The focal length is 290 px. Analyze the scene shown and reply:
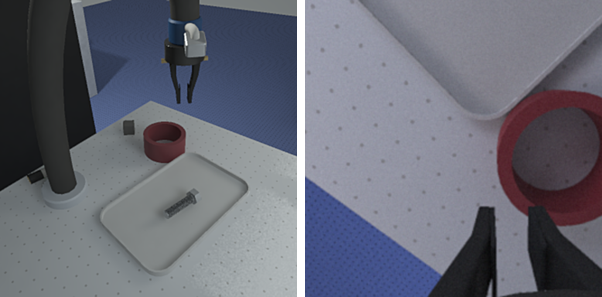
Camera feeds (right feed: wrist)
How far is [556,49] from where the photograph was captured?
0.22 m

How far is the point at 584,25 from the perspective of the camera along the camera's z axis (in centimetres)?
21.8

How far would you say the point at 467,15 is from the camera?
22.9 cm

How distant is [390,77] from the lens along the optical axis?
0.25 metres

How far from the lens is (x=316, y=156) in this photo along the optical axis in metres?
0.28

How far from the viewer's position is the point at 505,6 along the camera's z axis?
22.4cm

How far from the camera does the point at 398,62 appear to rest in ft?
0.81

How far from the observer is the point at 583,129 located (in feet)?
0.77

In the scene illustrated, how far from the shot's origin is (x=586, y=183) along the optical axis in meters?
0.23
